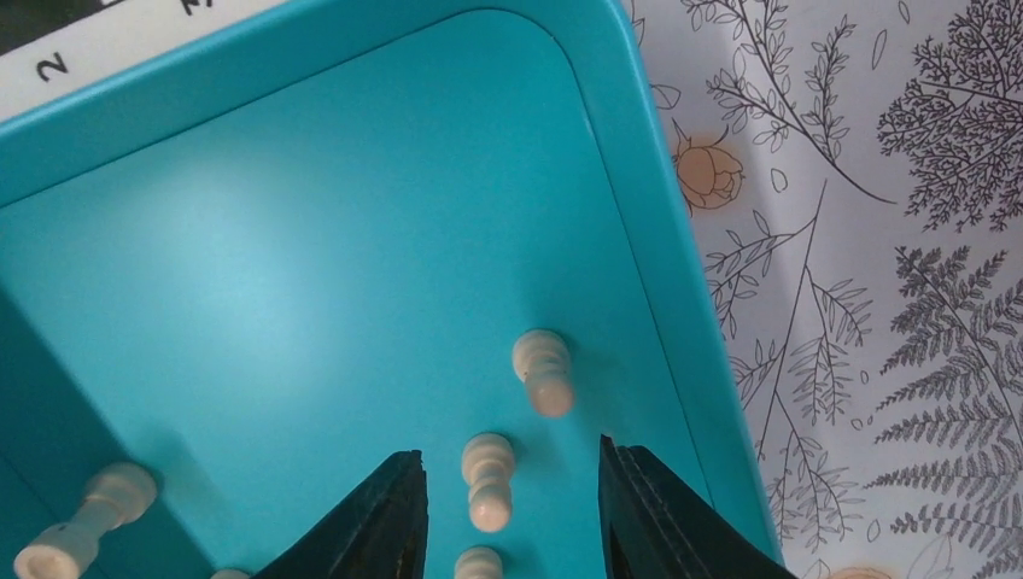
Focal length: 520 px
### What is the longest dimension of the cream pawn at pixel [487, 479]? Tell me briefly.
around 1.1 in

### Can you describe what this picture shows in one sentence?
A dark two-fingered gripper hangs over a teal tray holding several small cream-coloured peg-like pieces, with a white surface printed with plant drawings beside it.

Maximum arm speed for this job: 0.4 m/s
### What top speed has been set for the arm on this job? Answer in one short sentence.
The arm's top speed is set to 0.4 m/s.

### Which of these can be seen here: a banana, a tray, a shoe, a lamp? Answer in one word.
Tray

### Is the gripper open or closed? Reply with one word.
Open

